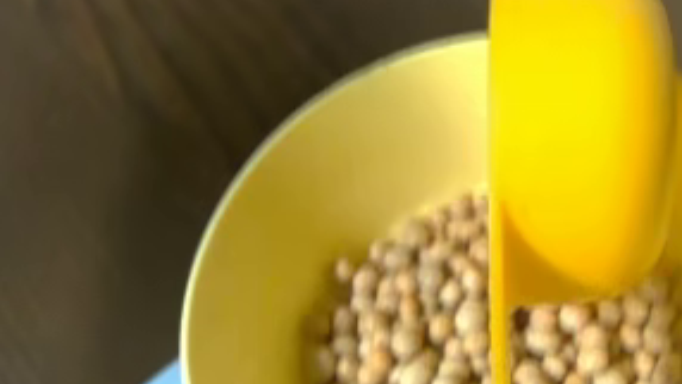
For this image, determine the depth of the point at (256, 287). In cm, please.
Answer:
17.3 cm.
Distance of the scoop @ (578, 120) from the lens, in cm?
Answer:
10.7 cm.
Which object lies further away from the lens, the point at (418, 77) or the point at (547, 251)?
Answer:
The point at (418, 77).
